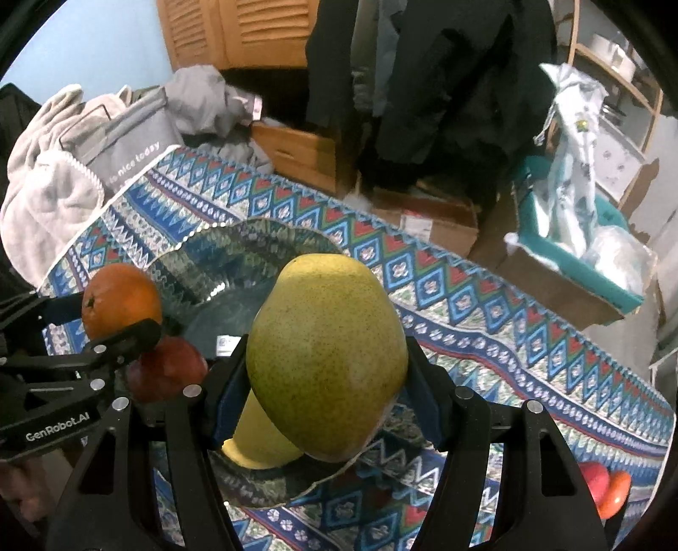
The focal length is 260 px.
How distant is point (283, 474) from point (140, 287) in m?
0.17

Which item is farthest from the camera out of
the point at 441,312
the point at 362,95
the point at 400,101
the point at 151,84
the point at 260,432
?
the point at 151,84

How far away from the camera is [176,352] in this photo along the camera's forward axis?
0.17 metres

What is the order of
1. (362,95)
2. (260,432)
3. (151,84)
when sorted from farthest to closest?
(151,84), (362,95), (260,432)

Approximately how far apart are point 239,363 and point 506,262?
0.45 m

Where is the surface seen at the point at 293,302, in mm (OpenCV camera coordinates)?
(-11, 9, 86)

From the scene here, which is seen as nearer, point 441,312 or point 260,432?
point 260,432

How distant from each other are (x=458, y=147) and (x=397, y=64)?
215mm

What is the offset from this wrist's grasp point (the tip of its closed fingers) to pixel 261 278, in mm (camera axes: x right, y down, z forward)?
(-66, -32, 120)

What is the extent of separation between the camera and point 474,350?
17.9 centimetres

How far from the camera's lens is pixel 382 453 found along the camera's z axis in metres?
0.16

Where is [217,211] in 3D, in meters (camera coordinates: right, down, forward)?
(-0.141, -0.080, 0.307)

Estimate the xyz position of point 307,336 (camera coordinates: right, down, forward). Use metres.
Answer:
(-0.006, 0.019, 0.078)

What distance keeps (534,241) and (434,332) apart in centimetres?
26.1

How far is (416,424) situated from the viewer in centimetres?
16.5

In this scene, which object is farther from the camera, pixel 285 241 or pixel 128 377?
pixel 285 241

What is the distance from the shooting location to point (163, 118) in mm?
362

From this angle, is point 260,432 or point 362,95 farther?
point 362,95

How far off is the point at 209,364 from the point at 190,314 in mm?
58

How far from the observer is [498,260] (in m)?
0.40

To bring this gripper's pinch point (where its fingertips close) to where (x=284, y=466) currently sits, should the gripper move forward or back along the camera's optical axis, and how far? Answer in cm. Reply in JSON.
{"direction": "forward", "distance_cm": 3.4}

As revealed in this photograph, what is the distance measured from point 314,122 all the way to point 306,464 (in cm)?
57.3

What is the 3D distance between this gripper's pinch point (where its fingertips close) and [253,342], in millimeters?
50

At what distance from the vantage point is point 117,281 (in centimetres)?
12.0

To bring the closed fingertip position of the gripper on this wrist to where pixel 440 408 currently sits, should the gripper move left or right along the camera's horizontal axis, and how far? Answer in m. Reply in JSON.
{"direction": "right", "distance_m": 0.032}

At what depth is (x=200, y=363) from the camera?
175 mm

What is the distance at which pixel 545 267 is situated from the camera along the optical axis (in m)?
0.32
